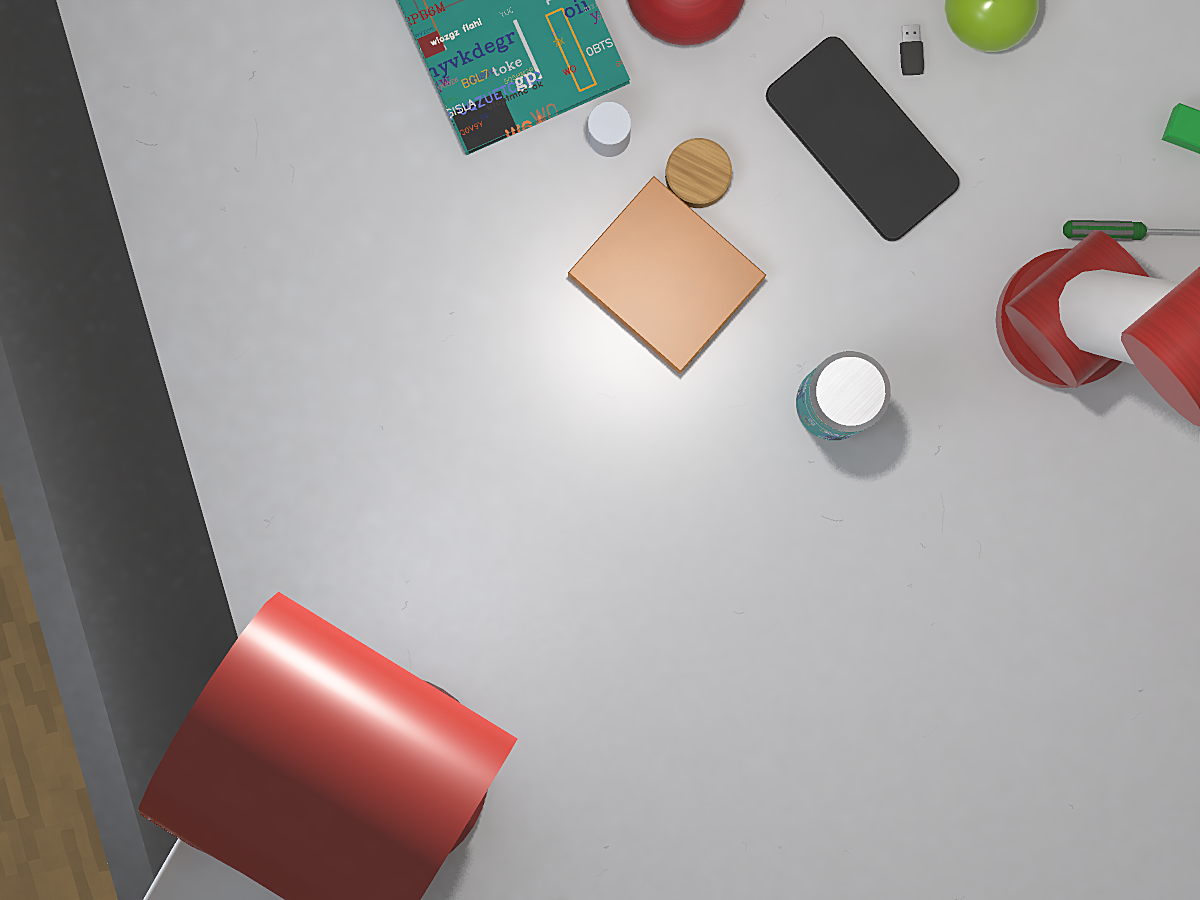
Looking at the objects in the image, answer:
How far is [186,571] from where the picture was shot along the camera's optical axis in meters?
1.763

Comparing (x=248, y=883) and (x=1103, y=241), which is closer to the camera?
(x=248, y=883)

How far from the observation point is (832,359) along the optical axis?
1.787 m

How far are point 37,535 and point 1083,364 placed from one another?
74.6 centimetres

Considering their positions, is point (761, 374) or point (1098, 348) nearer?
point (1098, 348)

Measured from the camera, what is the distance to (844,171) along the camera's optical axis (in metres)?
1.917

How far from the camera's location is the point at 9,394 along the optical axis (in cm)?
137.3

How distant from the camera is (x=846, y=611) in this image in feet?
6.274

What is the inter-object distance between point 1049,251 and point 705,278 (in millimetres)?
238

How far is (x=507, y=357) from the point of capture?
192.0 centimetres

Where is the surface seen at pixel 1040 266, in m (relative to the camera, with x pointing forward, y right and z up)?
(1.887, 0.303, 0.126)

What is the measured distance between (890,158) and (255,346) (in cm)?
46.3

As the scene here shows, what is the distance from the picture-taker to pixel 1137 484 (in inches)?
75.43

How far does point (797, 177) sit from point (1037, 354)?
0.213 m

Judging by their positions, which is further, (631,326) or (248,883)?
(631,326)

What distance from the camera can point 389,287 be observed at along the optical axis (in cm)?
192.2

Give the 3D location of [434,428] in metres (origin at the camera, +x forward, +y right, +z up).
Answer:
(1.918, -0.116, 0.015)
